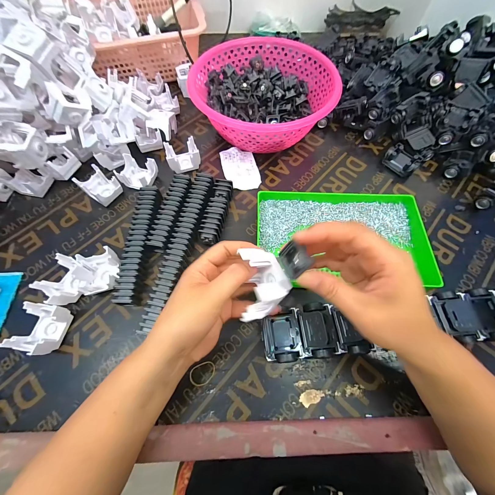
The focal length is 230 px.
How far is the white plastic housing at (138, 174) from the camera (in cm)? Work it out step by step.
Opposite edges: (114, 171), (155, 179)
True size ~ 7.3 cm
Size in the image = sqrt((155 - 114)**2 + (179 - 171)**2) = 42 px
Distance from the camera = focal length * true size / size in the image = 230 * 7.3 / 42 = 40.0 cm
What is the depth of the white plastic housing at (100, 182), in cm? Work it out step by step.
Opposite edges: (74, 177), (106, 206)
True size ~ 7.4 cm
Size in the image = sqrt((106 - 74)**2 + (206 - 177)**2) = 43 px
Distance from the camera = focal length * true size / size in the image = 230 * 7.4 / 43 = 39.6 cm
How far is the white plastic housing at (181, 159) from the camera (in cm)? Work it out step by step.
Opposite edges: (188, 137), (196, 170)
True size ~ 6.3 cm
Size in the image = sqrt((196 - 188)**2 + (170 - 137)**2) = 34 px
Distance from the camera = focal length * true size / size in the image = 230 * 6.3 / 34 = 42.6 cm
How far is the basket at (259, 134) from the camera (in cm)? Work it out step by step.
Opposite edges: (187, 89), (342, 89)
True size ~ 30.0 cm
Size in the image = 342 - 187 = 155 px
Distance from the camera = focal length * true size / size in the image = 230 * 30.0 / 155 = 44.5 cm
